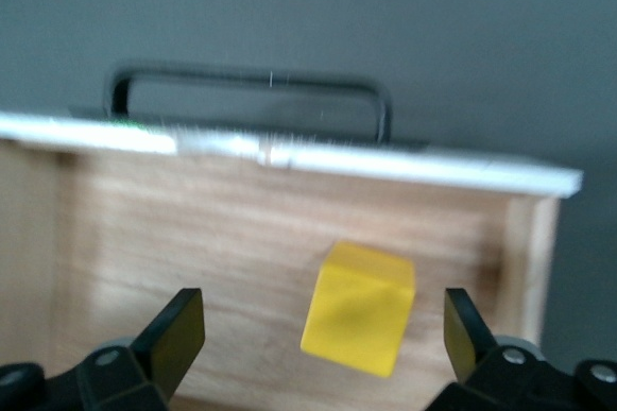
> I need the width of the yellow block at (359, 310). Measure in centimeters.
It measures about 4.8 centimeters.
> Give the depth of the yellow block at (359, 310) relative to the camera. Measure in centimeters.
It's roughly 20.2 centimeters from the lens.
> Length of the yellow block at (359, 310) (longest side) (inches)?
It's about 2.6 inches long.
